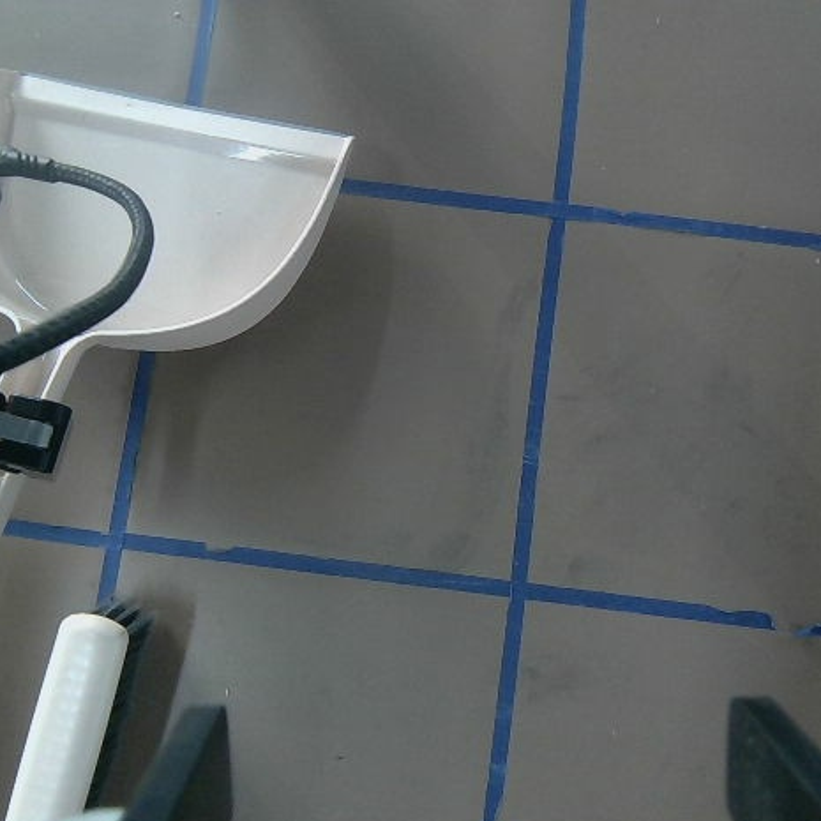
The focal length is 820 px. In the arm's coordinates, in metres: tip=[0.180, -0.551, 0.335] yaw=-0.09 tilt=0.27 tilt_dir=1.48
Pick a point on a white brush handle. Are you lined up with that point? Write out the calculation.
White brush handle: at (85, 662)
Going straight down, the gripper lands at: (437, 619)
Offset right in the image ≈ -0.188 m
Offset up in the image ≈ -0.016 m
Image right, in the arm's axes = (cos(yaw), sin(yaw)) = (cos(-0.09), sin(-0.09)) = (0.996, -0.090)
Image up, in the arm's axes = (-sin(yaw), cos(yaw)) = (0.090, 0.996)
Move = offset right × image right + offset up × image up = -0.188 × (0.996, -0.090) + (-0.016) × (0.090, 0.996) = (-0.189, 0.001) m
Goal = tip + move = (0.180, -0.551) + (-0.189, 0.001) = (-0.009, -0.550) m
Length of the move = √((-0.189)² + 0.001²) = 0.189 m
Lined up (within 0.02 m)? 0.189 ≥ 0.02, so no
